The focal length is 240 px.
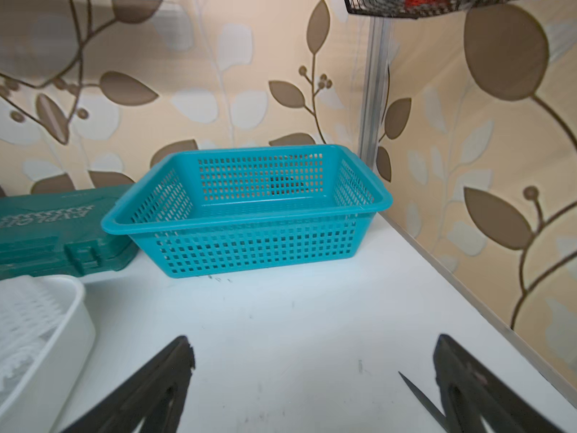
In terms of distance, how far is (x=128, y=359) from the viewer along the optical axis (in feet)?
0.893

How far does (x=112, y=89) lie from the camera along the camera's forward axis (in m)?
0.446

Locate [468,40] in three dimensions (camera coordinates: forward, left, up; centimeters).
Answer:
(29.7, -23.9, 21.7)

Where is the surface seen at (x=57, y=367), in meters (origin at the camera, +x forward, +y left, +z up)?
(0.227, 0.196, -0.120)

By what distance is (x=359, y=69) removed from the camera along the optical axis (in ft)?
1.674

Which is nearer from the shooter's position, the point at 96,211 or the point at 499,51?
the point at 499,51

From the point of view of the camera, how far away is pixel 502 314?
29.3cm

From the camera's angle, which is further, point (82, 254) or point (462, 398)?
point (82, 254)

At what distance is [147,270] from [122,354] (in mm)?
125

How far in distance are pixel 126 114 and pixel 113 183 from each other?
13.3 cm

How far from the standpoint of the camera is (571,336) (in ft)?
0.738

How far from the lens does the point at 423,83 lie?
37.9 cm

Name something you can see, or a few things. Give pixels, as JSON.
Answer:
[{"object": "white foam nets", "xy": [1, 329]}]

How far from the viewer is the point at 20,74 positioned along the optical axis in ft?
1.364

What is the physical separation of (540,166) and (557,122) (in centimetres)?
4.1

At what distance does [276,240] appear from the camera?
0.329 meters

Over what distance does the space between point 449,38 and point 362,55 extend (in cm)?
20.6

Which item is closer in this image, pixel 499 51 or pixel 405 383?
pixel 405 383
